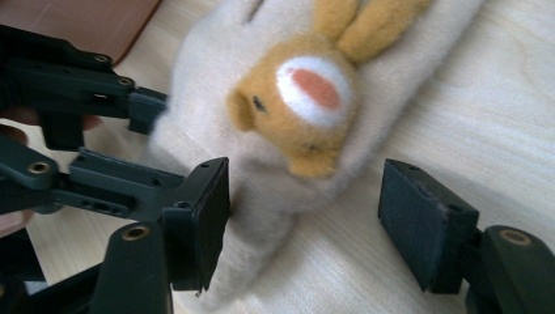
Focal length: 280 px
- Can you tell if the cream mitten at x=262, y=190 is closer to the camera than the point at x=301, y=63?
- no
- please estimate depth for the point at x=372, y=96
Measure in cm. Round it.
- approximately 11 centimetres
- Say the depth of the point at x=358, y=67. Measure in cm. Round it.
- approximately 11 centimetres
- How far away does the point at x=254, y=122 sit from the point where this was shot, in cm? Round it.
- approximately 11 centimetres
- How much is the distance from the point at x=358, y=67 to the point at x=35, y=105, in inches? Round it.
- approximately 6 inches
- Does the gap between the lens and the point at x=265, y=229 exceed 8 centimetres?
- yes
